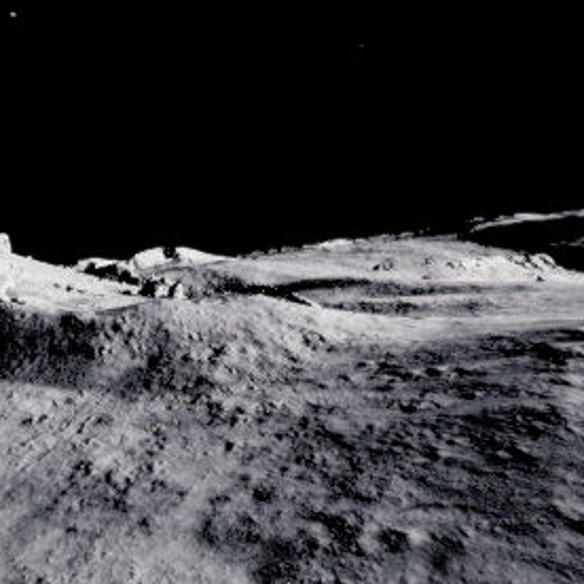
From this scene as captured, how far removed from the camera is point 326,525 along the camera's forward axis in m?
11.5

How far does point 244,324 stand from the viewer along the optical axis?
3252cm

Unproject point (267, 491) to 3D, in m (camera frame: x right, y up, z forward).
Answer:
(-0.53, -3.88, 13.45)

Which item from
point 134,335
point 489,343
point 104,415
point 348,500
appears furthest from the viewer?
point 134,335

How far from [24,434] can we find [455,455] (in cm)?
1316

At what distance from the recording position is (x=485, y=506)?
37.6ft

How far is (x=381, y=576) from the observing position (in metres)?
9.75

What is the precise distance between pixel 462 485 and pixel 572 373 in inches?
272

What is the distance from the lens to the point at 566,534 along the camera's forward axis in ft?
33.3

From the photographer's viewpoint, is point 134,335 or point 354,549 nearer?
point 354,549

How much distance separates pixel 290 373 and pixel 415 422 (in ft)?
31.7

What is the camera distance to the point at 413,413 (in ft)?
56.0

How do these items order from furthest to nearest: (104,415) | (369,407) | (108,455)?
(104,415)
(369,407)
(108,455)

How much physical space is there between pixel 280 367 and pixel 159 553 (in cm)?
1552

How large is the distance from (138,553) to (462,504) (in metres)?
5.41

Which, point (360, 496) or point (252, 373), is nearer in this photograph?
point (360, 496)

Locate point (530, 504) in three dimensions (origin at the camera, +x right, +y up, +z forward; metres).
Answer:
(3.69, -3.33, 11.20)

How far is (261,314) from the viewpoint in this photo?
115 ft

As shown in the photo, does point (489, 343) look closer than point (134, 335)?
Yes

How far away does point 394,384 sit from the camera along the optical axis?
21.0 m

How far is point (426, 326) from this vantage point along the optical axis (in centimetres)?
3402

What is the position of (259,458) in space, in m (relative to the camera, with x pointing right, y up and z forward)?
(-0.81, -3.78, 15.70)

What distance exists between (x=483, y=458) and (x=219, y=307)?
970 inches
